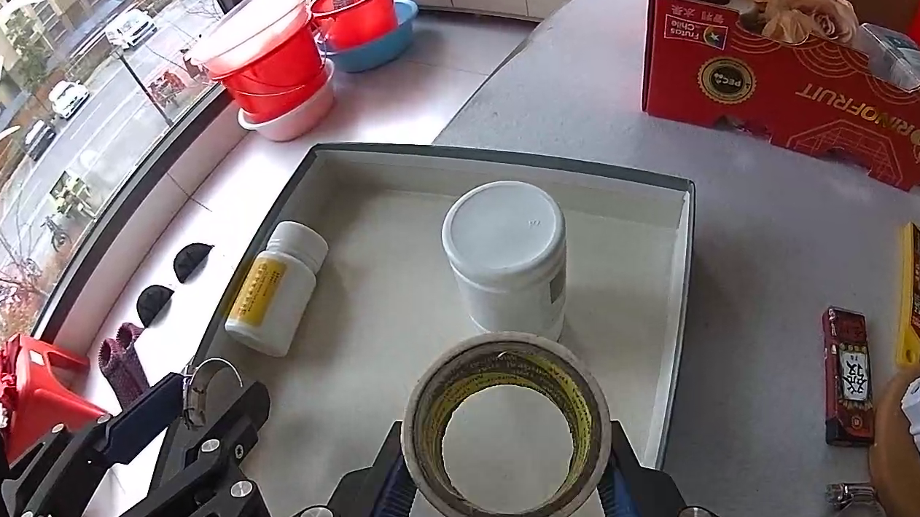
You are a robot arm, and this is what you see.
estimated width of the tape roll at pixel <520, 360> (centimeters): 4.5
the red cardboard box at pixel <812, 97> depth value (centimeters): 19.1
